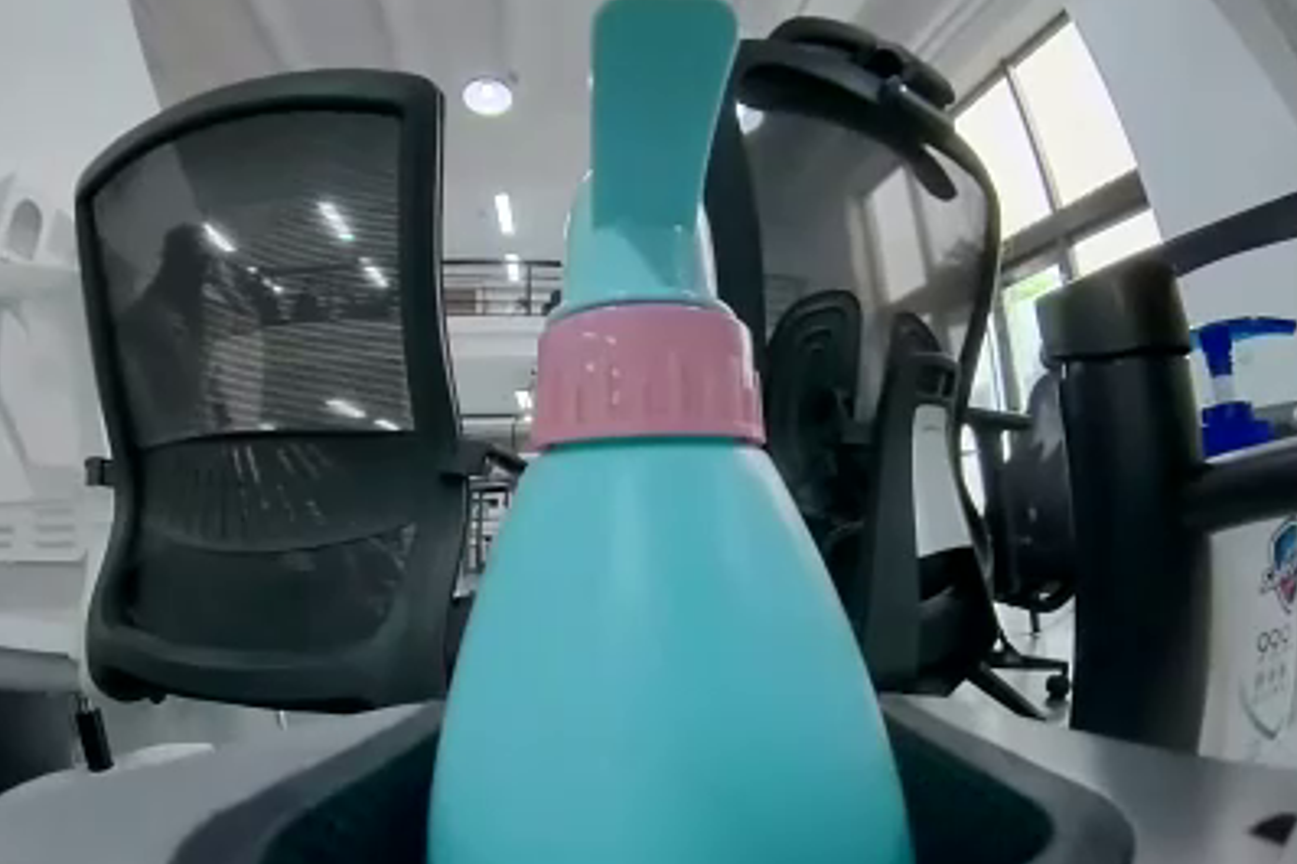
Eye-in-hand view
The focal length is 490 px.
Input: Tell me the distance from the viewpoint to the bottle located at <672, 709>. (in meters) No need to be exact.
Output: roughly 0.07 m
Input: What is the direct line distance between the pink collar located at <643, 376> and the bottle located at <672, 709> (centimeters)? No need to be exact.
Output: roughly 5 cm
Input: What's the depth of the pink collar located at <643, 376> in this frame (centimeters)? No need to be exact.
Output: roughly 8 cm
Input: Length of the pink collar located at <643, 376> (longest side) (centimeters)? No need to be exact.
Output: roughly 4 cm
